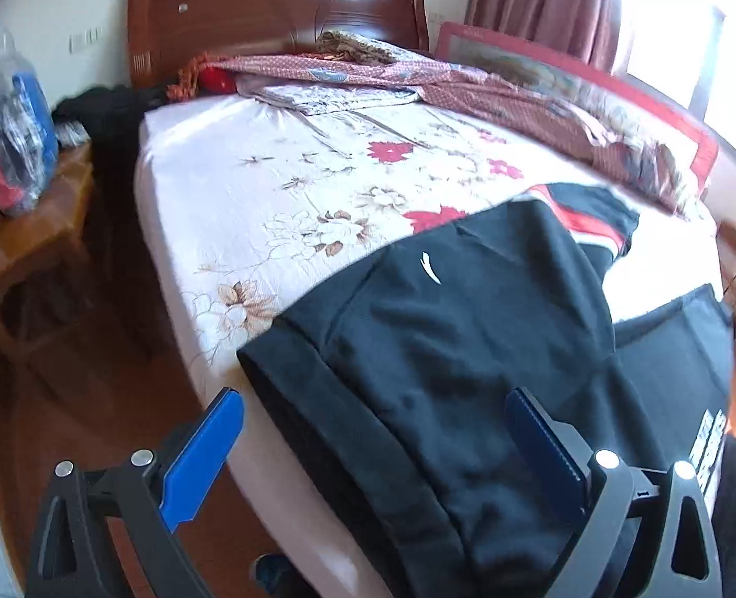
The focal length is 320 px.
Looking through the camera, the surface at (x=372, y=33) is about one thousand four hundred thirty millimetres away.
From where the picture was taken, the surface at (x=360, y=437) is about one hundred seventy-two millimetres away.
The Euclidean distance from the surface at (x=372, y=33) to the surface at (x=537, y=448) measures two thousand one hundred four millimetres.
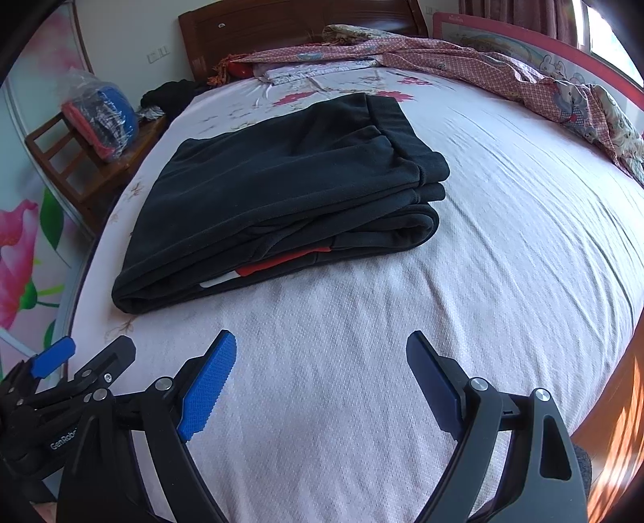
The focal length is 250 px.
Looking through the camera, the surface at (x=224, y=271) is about one hundred sixty-nine millimetres away.
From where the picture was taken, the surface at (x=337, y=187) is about one hundred fifty-eight millimetres away.
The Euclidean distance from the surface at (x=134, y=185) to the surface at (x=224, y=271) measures three hundred ninety-one millimetres.
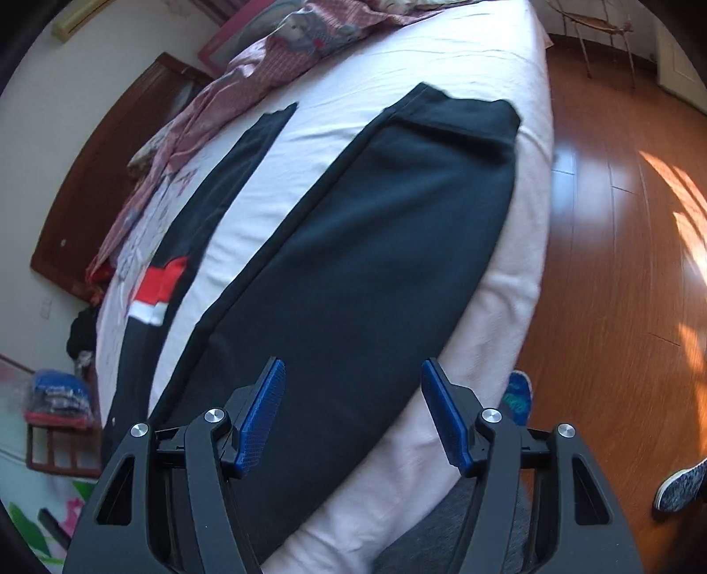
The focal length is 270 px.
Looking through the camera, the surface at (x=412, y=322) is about one hundred fifty-eight millimetres away.
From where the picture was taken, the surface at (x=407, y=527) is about one hundred thirty-eight millimetres away.
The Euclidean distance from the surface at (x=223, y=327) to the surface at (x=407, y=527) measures two hundred twenty-two millimetres.
